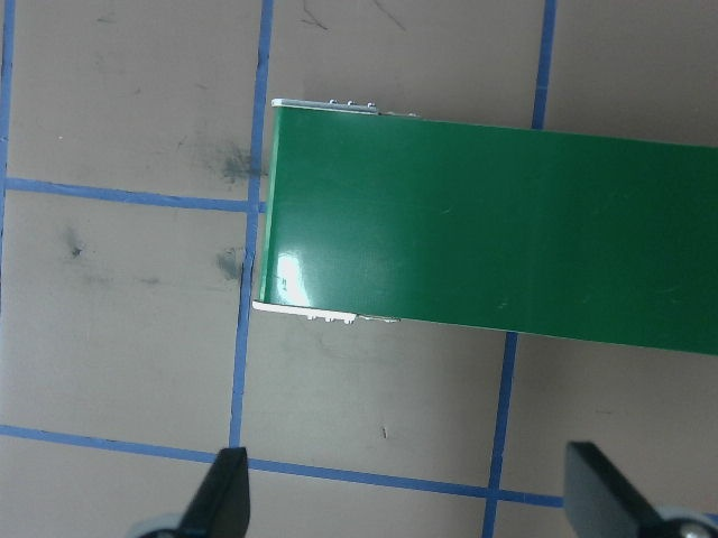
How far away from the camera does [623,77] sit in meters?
0.437

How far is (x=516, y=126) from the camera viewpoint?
446 millimetres

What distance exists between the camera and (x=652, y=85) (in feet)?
1.429

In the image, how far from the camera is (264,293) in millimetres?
397

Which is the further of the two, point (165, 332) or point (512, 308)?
point (165, 332)

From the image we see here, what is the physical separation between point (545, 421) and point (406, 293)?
0.190 meters

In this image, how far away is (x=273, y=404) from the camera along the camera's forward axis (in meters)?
0.480

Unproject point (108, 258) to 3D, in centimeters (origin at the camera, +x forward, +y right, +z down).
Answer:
(48.2, -23.9, -0.7)

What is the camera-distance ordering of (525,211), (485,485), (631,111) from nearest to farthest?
(525,211) → (631,111) → (485,485)

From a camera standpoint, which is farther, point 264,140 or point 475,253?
point 264,140

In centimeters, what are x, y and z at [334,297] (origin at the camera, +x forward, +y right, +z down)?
(39.3, -2.3, 2.4)

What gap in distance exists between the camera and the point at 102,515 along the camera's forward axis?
1.641ft

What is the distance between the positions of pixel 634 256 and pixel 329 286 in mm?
224

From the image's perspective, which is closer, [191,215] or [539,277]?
[539,277]

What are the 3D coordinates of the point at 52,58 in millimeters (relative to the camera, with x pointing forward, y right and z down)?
(473, -287, -190)

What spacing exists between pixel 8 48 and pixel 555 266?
1.706 ft

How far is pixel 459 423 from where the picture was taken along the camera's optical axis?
0.467 meters

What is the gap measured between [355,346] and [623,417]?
244 millimetres

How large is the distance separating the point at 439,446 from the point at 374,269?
190 mm

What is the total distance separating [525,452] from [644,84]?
1.098ft

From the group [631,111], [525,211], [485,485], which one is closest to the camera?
[525,211]

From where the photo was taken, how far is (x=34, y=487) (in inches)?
19.84

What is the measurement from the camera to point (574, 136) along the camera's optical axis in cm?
37.3
